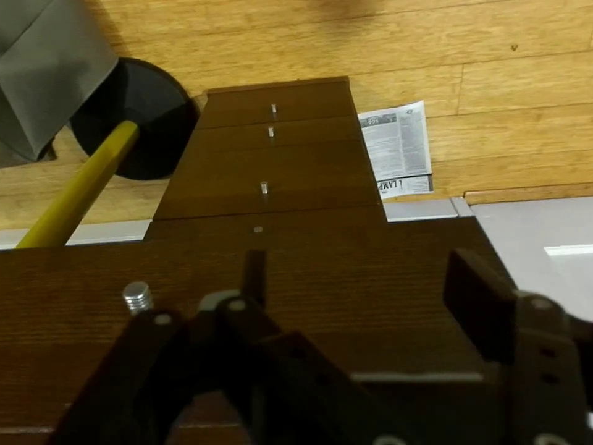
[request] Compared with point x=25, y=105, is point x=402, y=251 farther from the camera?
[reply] No.
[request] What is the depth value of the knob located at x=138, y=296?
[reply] About 19.9 centimeters from the camera.
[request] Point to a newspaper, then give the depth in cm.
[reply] x=398, y=148, 122.6 centimeters
